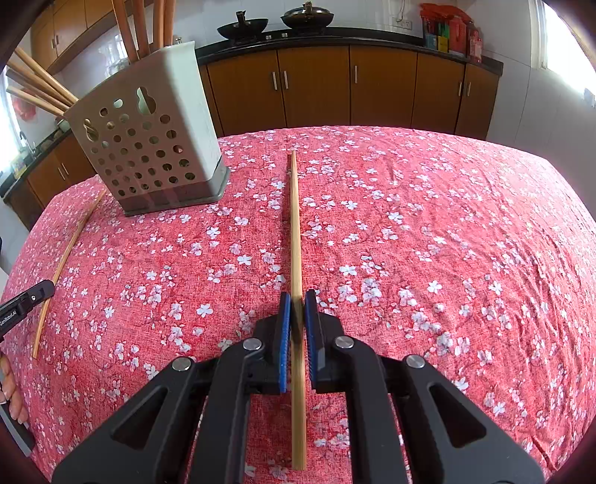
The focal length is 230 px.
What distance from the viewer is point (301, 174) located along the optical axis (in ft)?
0.712

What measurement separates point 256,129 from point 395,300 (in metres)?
1.349

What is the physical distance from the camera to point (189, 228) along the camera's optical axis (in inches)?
7.20

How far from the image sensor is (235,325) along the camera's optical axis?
12.5cm

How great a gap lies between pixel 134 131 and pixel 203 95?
0.222 feet

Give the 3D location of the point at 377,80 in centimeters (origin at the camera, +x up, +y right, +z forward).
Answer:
(91.1, 45.0, 100.9)

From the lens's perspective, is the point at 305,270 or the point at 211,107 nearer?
the point at 305,270

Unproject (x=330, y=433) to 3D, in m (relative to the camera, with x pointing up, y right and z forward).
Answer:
(-0.093, 0.016, 0.082)

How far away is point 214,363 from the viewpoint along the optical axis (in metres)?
0.069

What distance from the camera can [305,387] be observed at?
0.100m

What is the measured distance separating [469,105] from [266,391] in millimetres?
1829

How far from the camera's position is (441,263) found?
13.9 centimetres

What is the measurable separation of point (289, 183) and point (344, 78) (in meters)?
1.195

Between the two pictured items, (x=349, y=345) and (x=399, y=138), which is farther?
(x=399, y=138)

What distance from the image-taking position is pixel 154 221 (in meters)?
0.196

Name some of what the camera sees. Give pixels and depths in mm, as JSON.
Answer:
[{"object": "holder", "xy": [148, 149], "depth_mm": 152}]

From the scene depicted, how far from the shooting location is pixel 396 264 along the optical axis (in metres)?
0.142

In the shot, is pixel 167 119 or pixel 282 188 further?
pixel 282 188
